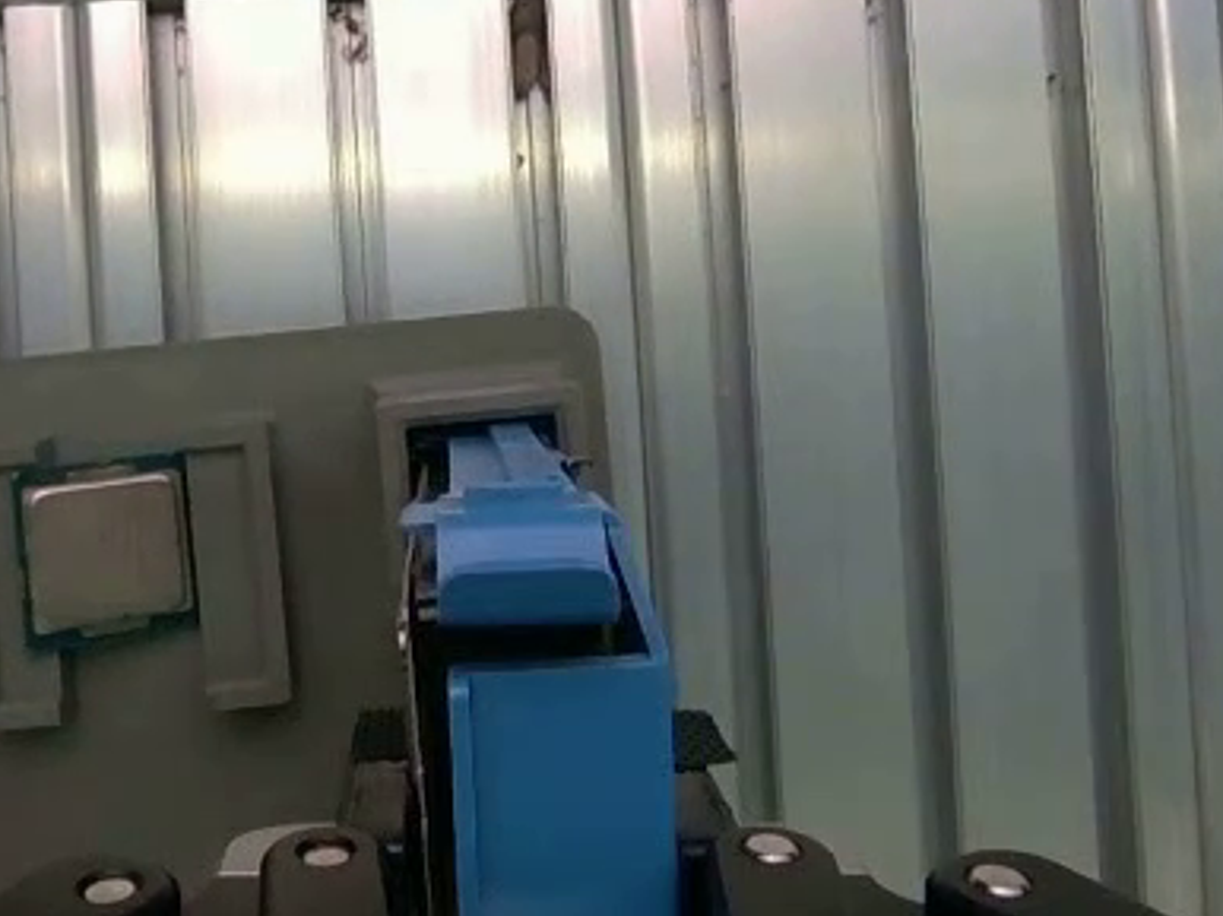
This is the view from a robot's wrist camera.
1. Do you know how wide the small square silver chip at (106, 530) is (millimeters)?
31
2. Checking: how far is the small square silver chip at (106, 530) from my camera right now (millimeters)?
257
